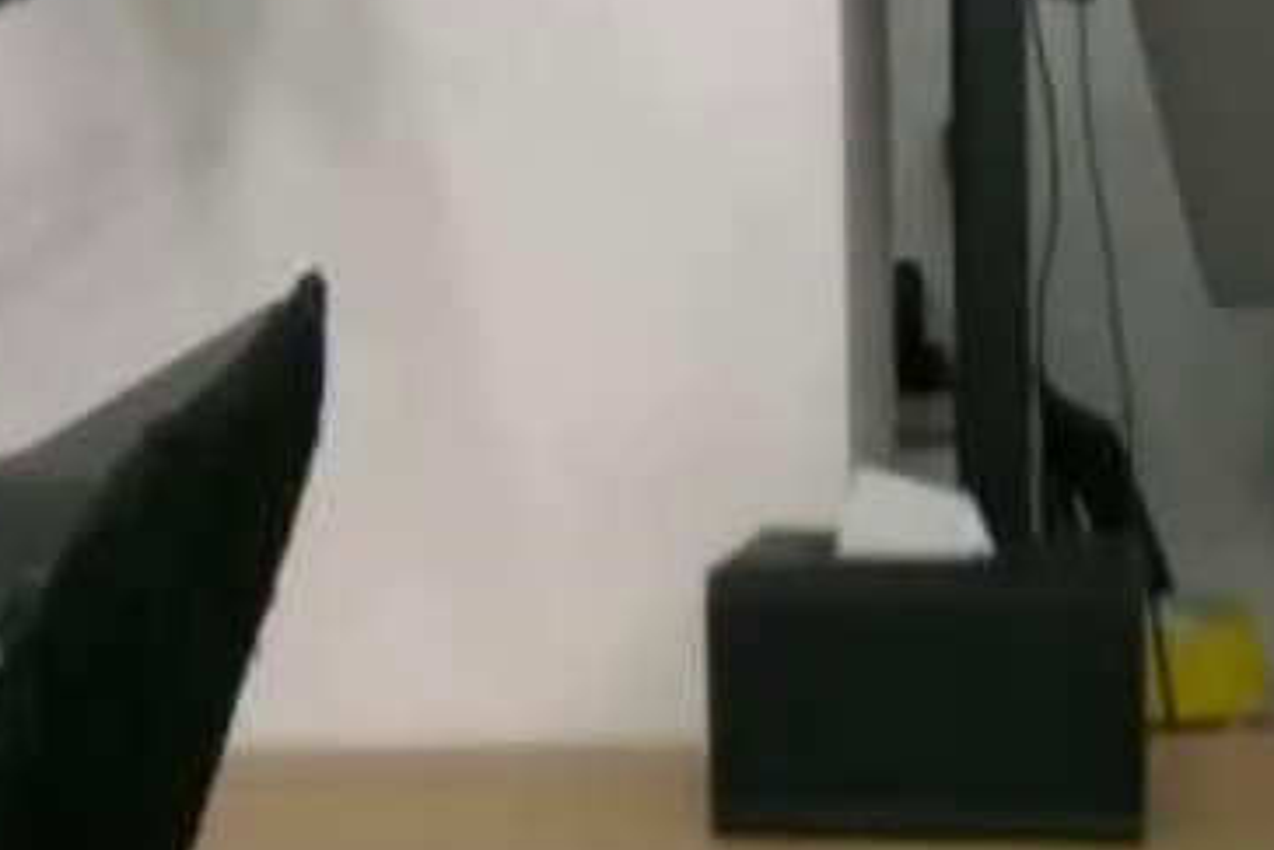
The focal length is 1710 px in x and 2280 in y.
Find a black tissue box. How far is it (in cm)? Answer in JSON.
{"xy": [883, 694], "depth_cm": 77.0}
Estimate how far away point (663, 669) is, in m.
0.964
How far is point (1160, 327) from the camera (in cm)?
309.8
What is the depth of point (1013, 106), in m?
1.065
